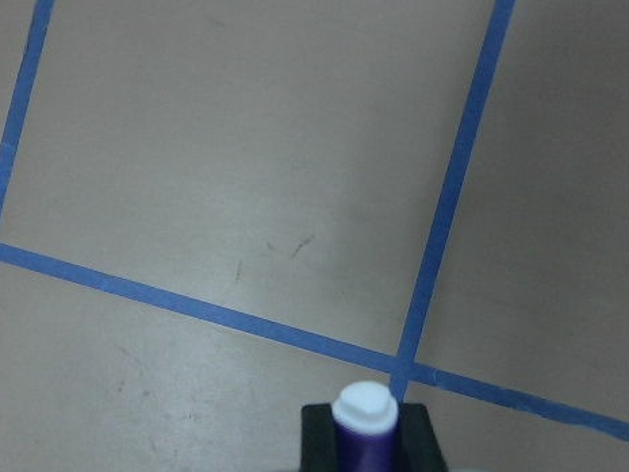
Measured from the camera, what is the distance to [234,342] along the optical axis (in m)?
0.351

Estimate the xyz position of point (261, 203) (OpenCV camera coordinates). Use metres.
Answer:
(-0.029, -0.018, 0.345)

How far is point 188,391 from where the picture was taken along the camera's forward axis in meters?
0.355

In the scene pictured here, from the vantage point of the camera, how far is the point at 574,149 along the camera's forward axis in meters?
0.334

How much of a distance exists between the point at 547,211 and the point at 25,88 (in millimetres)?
295

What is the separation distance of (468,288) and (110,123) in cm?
21.7

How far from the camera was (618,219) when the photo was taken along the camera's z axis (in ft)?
1.100

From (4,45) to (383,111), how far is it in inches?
8.40

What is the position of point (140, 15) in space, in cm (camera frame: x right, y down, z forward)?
(-9.6, -12.1, 34.1)

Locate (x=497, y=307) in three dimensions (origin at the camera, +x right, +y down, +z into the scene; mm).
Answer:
(99, 39, 342)

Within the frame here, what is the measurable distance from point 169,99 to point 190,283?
102mm

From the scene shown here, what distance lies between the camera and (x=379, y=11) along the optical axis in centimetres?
33.4

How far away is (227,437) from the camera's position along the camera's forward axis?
1.167ft

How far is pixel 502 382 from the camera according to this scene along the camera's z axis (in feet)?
1.133

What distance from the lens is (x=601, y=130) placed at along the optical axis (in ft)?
1.090

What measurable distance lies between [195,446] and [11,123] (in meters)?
0.209

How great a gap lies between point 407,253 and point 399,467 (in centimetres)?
21.8

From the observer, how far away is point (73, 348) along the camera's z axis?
0.357 m
